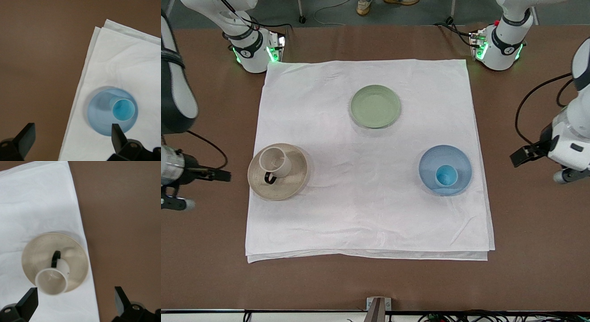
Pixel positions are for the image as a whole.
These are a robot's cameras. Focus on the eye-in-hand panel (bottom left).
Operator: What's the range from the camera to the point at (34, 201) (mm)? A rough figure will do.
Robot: About 407mm.
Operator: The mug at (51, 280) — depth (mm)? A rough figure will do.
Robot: About 466mm from the camera.
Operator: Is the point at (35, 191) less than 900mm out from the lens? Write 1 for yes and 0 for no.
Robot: 1
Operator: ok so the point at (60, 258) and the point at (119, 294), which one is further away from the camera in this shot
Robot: The point at (60, 258), I'd say.
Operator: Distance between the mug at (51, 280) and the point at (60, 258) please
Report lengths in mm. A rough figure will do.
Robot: Estimated: 93mm.
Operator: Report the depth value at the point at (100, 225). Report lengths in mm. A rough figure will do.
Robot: About 420mm from the camera.
